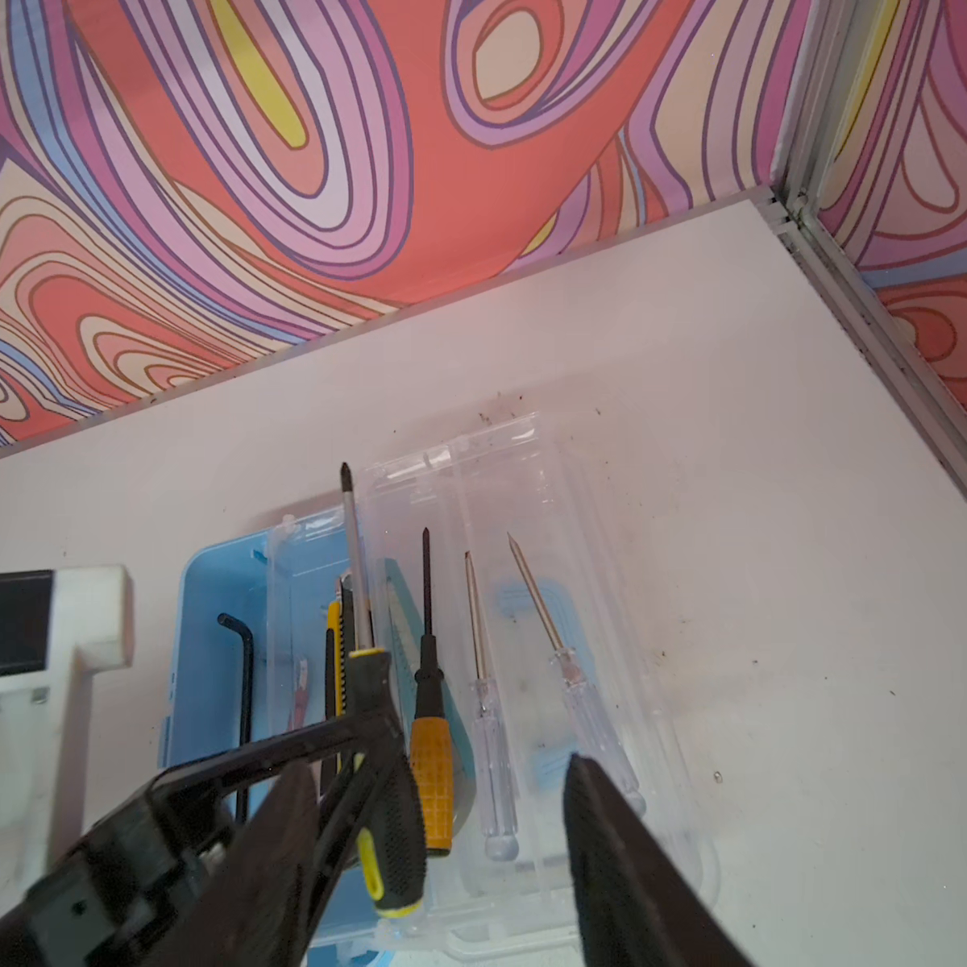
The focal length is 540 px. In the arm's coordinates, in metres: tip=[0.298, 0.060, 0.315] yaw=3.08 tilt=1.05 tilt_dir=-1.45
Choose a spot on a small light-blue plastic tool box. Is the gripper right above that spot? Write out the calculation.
Small light-blue plastic tool box: pixel (208, 602)
Spot straight below the gripper: (566, 824)
Gap right in the picture ≈ -0.265 m
Gap up in the picture ≈ 0.150 m
Picture right, in the arm's axes = (cos(yaw), sin(yaw)) = (cos(3.08), sin(3.08)) = (-0.998, 0.062)
Picture up, in the arm's axes = (-sin(yaw), cos(yaw)) = (-0.062, -0.998)
Move = gap right × picture right + gap up × picture up = -0.265 × (-0.998, 0.062) + 0.150 × (-0.062, -0.998) = (0.255, -0.166) m
Goal = tip + move = (0.298, 0.060) + (0.255, -0.166) = (0.553, -0.106) m
Length of the move = √(0.255² + (-0.166)²) = 0.304 m
Lined up (within 0.02 m)? 0.304 ≥ 0.02, so no
